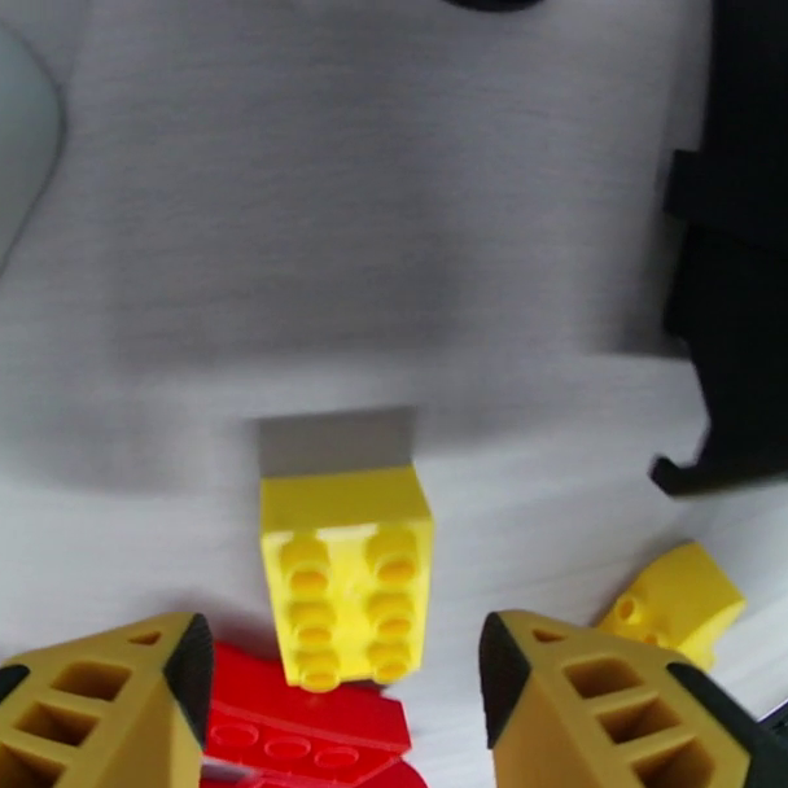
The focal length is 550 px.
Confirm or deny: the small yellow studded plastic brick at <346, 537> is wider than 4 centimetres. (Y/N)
N.
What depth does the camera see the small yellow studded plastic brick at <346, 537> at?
About 0.091 metres from the camera.
